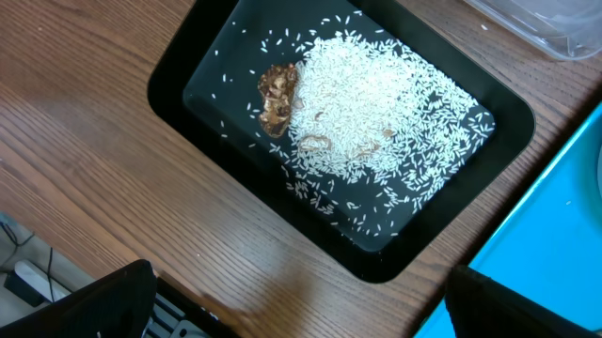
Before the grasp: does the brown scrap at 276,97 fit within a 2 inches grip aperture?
Yes
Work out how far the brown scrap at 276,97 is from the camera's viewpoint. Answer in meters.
Approx. 0.258 meters
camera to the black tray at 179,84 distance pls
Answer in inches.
Approx. 11.3 inches
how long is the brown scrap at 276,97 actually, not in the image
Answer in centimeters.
Approx. 5.9 centimeters
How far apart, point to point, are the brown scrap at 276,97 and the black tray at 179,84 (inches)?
Approx. 3.9 inches
